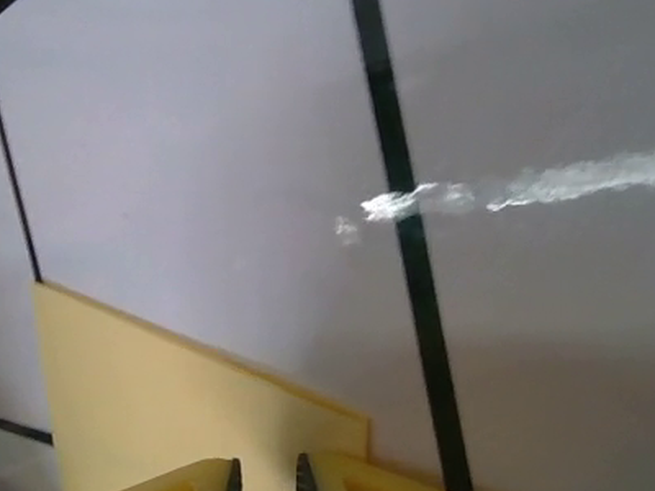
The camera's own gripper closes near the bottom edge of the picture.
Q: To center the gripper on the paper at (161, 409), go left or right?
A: left
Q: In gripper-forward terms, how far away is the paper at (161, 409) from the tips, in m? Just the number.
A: 0.03
